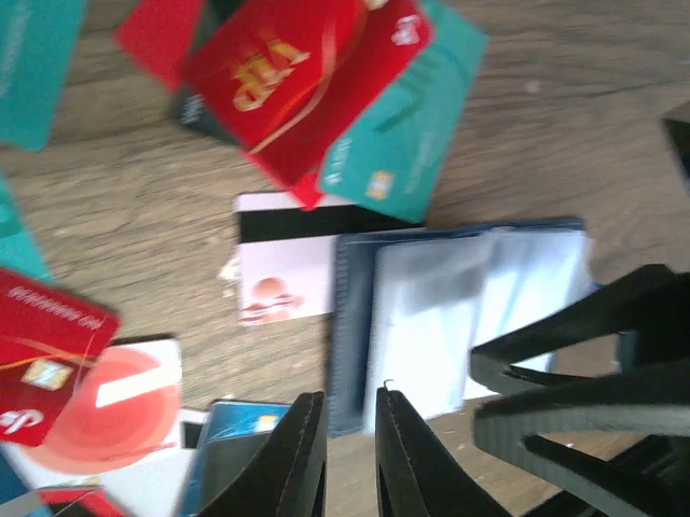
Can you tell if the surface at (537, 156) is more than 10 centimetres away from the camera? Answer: yes
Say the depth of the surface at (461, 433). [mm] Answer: 257 millimetres
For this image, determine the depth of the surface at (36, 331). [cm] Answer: 13.7 centimetres
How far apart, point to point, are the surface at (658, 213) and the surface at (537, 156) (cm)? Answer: 12.8 centimetres
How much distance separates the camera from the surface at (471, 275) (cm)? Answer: 20.0 centimetres
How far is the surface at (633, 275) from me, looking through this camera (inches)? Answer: 6.1 inches
